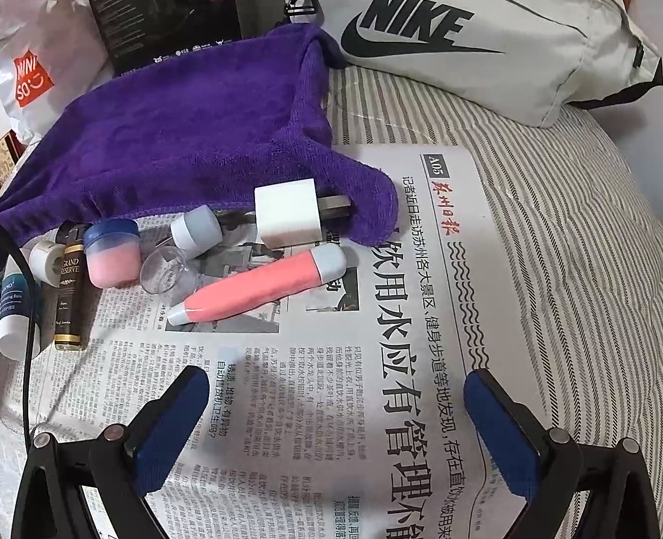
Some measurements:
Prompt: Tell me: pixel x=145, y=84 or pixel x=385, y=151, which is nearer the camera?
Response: pixel x=385, y=151

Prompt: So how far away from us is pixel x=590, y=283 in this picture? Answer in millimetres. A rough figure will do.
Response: 136

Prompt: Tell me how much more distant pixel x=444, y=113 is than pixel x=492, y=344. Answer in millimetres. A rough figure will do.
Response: 94

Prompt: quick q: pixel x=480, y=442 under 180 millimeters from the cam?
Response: Yes

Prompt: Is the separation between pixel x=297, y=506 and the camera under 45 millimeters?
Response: No

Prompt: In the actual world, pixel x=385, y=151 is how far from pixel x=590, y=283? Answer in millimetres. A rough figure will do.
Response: 158

